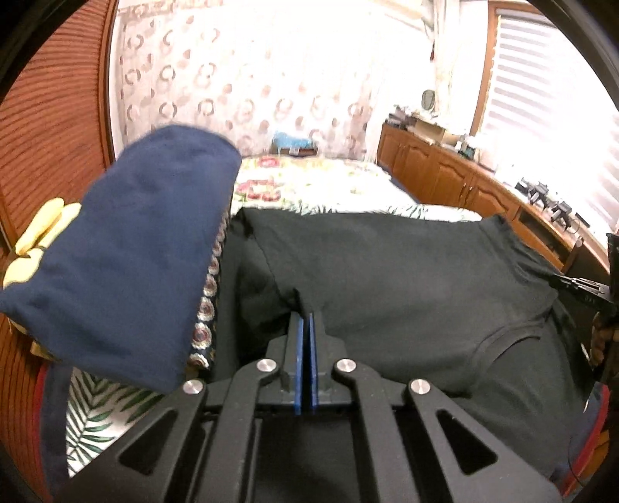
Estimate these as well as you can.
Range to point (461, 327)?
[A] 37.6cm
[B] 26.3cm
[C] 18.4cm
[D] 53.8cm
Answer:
C
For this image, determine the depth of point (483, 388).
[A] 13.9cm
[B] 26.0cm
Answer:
A
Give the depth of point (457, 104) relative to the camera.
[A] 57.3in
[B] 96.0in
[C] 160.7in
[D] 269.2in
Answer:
A
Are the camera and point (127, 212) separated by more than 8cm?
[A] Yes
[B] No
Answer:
A
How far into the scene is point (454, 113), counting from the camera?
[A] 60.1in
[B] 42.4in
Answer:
A
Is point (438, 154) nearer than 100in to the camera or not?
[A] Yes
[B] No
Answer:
A
